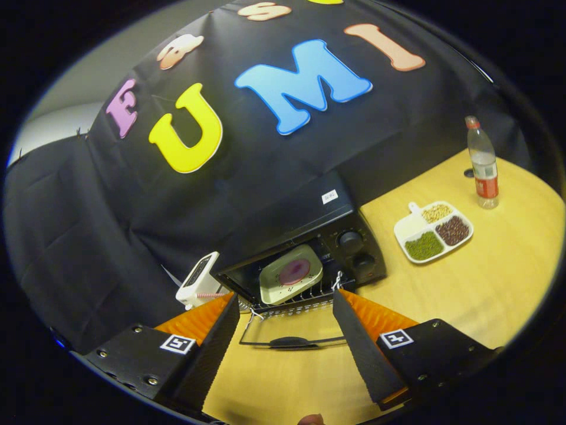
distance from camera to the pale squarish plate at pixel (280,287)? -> 364mm
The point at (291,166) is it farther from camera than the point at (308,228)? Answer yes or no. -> yes
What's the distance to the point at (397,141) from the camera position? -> 457mm
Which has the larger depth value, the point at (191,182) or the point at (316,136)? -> the point at (191,182)
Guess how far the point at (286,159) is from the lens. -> 563mm
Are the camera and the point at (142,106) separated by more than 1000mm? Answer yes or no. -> no
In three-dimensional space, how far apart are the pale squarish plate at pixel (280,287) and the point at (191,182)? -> 542mm
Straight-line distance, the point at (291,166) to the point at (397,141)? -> 348mm
